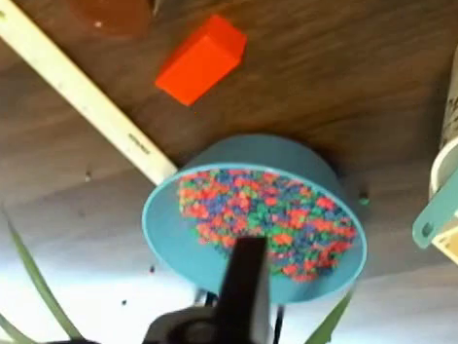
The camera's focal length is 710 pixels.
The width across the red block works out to 3.3cm.
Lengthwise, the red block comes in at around 6.5cm.
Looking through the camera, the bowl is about 51.7cm away.
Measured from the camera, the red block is 47.1cm away.
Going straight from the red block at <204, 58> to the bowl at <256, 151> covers 8.0cm.
